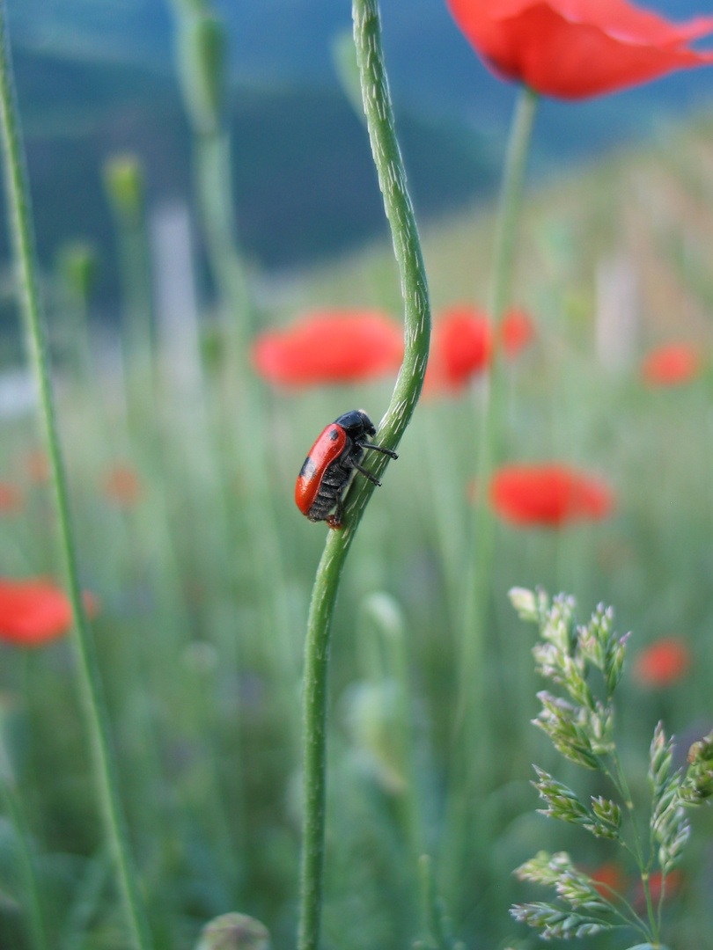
what depth is the out-of-focus red blossom seen at <330, 349> at
(A) 14.6 centimeters
(B) 26.7 centimeters
(C) 89.0 centimeters
(D) 48.7 centimeters
Answer: D
how long is the thing, the out-of-focus red blossom seen at <330, 349>
(A) 6.0 centimeters
(B) 9.2 centimeters
Answer: A
